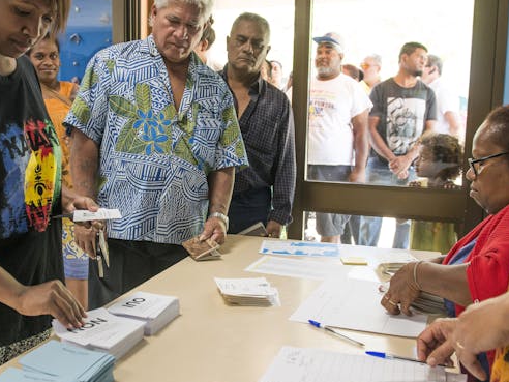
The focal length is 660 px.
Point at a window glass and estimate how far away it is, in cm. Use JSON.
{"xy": [373, 48], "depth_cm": 275.3}
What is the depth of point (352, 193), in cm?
263.2
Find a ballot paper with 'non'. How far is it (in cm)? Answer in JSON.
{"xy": [103, 332], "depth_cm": 110.3}
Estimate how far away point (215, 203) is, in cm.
180.3
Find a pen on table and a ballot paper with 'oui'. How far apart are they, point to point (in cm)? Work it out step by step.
Pen on table: pixel (335, 332), depth ≈ 119.3 cm
Ballot paper with 'oui': pixel (148, 310), depth ≈ 120.6 cm
Gap across the image ≈ 34.0 cm
Depth gap = 120.6 - 119.3 = 1.3 cm
Straight-line distance = √(gap across the image² + depth gap²) = √(34.0² + 1.3²) = 34.0 cm
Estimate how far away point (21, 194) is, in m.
1.282
